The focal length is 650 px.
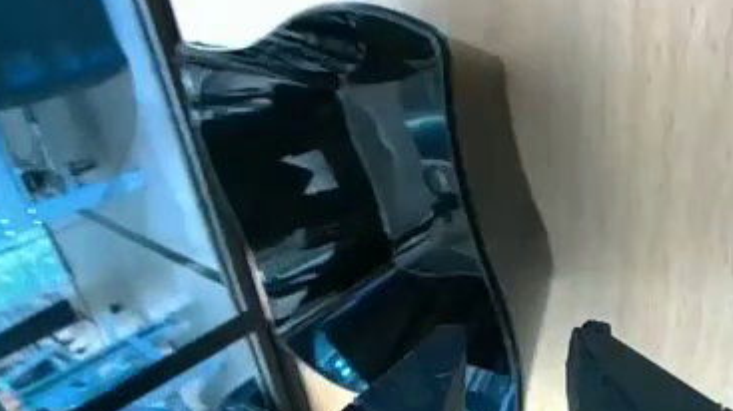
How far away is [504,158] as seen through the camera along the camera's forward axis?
139 mm

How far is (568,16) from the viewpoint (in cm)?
12.2

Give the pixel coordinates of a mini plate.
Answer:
(362, 198)

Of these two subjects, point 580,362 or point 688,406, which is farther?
point 580,362

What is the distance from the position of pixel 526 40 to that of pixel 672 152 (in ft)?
0.124

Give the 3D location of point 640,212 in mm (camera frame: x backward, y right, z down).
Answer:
(-124, 55, 1)

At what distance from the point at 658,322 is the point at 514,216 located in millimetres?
39

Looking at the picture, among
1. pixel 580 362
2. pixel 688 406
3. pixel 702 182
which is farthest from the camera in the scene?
pixel 702 182

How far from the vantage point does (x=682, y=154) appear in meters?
0.113

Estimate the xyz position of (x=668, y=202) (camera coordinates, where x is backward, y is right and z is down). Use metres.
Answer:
(-0.118, 0.058, -0.001)

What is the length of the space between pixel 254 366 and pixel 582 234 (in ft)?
0.960

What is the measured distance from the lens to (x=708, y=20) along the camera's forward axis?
0.336 feet

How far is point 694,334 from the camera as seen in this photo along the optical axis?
124 millimetres

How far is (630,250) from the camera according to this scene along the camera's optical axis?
0.129m

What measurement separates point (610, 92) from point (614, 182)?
0.018m

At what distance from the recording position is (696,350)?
0.411 feet

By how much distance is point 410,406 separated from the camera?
2.86 inches

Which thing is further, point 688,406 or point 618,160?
point 618,160
